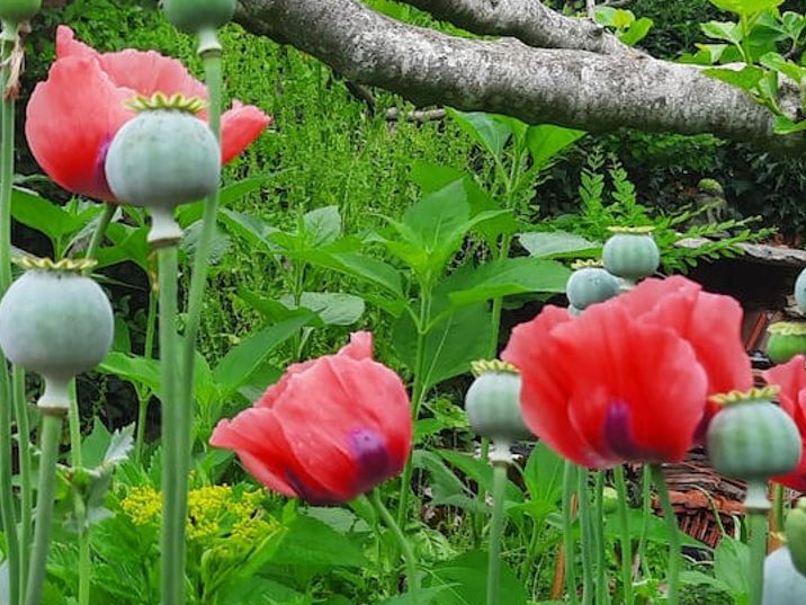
Would the green poppy seed pod at (163, 159) make it through a 8.4 centimeters-wide passage? (Y/N)
Answer:
Y
